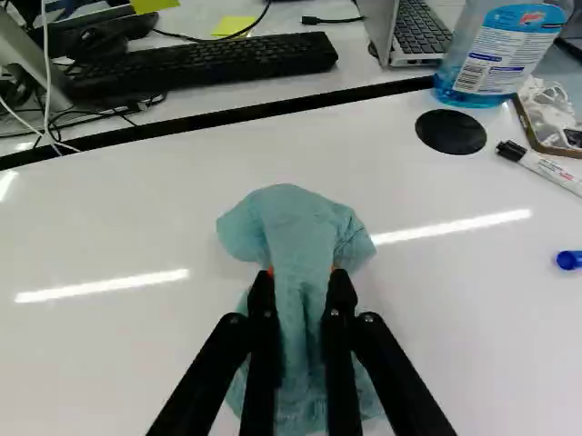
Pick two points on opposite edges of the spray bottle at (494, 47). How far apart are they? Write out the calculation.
Physical size: about 10.9 cm
Opposite edges: (454, 30), (536, 65)
Size in pixels = sqrt((536 - 454)^2 + (65 - 30)^2) = 89 px
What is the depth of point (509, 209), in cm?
22.6
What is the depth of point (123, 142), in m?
0.327
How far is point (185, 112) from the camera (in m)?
0.329
